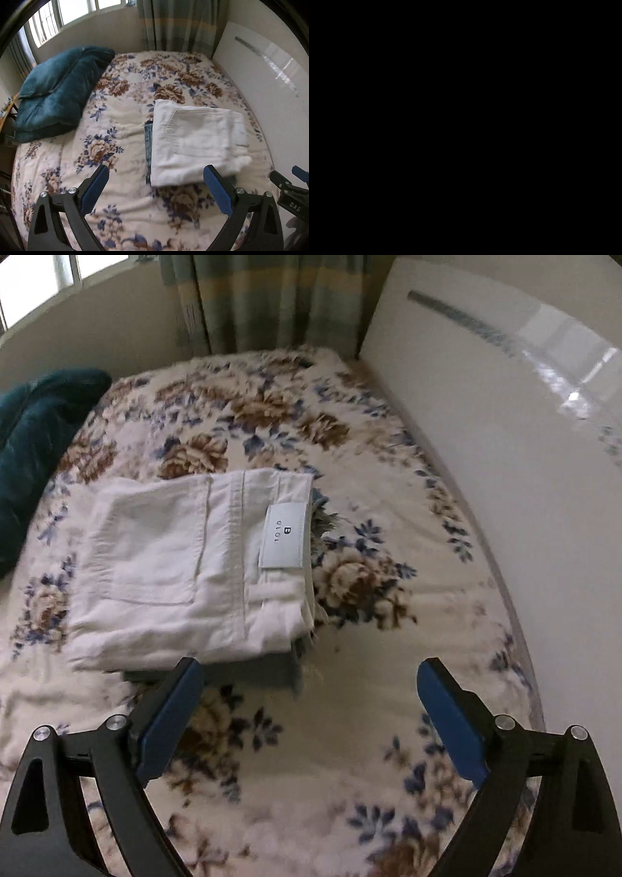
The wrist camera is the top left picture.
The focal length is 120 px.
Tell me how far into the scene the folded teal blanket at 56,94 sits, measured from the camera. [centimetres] I'd estimate 42.6 centimetres.
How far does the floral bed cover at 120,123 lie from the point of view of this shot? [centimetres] The camera is 48.4 centimetres from the floral bed cover at 120,123.
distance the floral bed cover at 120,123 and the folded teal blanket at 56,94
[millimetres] approx 389 millimetres
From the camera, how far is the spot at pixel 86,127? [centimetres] Maybe 47.9 centimetres.
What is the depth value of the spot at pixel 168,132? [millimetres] The spot at pixel 168,132 sits about 277 millimetres away.
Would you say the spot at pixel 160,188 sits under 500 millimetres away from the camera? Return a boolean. true
